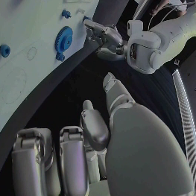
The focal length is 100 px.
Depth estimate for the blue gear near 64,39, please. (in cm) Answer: 24.2 cm
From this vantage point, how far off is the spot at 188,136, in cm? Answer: 111.4 cm
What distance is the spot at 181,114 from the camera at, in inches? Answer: 58.4 in
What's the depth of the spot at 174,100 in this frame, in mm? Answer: 1604 mm
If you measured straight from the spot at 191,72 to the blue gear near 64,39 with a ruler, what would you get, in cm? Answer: 270.3 cm
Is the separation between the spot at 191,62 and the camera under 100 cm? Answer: Nope
